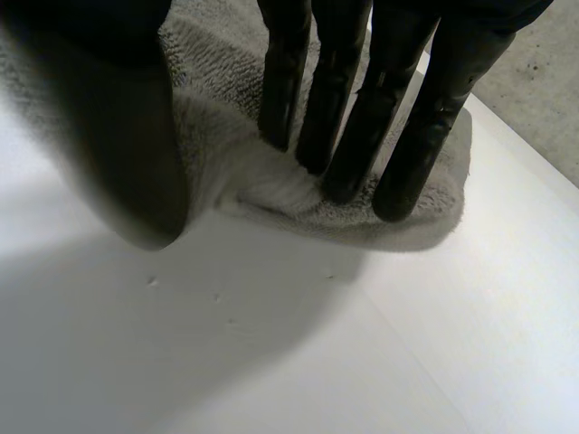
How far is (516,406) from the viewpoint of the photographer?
139mm

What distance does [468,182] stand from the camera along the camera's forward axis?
0.273 meters

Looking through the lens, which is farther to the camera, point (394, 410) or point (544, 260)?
point (544, 260)

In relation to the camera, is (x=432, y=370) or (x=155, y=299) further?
(x=432, y=370)

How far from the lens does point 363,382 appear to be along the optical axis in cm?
11.0

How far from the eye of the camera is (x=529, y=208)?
1.034 feet

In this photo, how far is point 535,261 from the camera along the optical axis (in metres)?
0.241

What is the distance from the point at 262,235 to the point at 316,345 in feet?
0.137

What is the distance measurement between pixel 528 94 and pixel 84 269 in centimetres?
63.1

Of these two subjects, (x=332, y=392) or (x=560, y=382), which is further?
(x=560, y=382)

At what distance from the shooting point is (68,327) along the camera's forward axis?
0.081 meters

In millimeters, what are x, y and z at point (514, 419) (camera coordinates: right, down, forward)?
(86, 78, 133)

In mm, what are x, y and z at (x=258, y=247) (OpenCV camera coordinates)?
(-10, 12, 124)

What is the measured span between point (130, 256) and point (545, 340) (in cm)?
20.1

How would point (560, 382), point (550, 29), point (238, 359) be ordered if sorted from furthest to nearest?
point (550, 29) → point (560, 382) → point (238, 359)

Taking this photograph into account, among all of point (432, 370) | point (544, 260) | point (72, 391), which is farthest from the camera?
point (544, 260)

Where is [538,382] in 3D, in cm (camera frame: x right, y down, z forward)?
(11.1, 7.4, 15.5)

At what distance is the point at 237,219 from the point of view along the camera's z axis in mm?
127

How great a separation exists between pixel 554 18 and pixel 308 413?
0.626 meters

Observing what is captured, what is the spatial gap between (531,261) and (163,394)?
0.813 feet

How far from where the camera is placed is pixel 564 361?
0.582 ft

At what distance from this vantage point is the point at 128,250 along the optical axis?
3.89 inches

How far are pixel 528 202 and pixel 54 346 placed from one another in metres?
0.373
